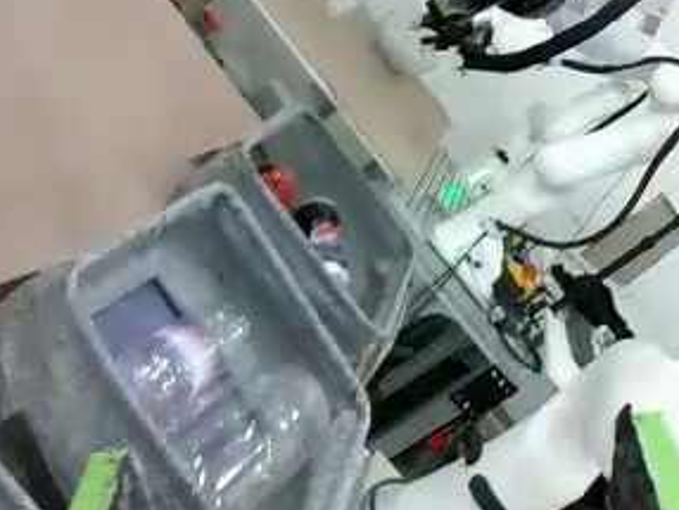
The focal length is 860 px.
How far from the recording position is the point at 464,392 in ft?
7.139

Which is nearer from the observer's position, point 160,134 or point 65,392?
point 65,392

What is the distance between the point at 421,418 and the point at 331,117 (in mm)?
852

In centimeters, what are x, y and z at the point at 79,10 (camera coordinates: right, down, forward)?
(-27.1, -25.2, 84.0)

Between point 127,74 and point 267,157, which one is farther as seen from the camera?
point 267,157

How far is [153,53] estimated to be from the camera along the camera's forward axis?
93.9cm

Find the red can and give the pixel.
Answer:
(278,186)

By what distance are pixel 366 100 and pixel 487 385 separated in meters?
0.780

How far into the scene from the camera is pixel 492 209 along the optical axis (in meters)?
1.997

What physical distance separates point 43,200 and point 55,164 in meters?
0.050

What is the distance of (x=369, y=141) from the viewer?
187.0cm

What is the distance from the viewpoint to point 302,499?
1.863ft

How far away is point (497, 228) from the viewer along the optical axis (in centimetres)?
202.2

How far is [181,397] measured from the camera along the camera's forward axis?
59.9 centimetres

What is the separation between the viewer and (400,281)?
3.052 feet

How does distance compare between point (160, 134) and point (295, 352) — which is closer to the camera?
point (295, 352)

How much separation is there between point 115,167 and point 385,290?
34.1cm

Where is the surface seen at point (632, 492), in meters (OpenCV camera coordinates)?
(0.045, 0.037, 0.125)
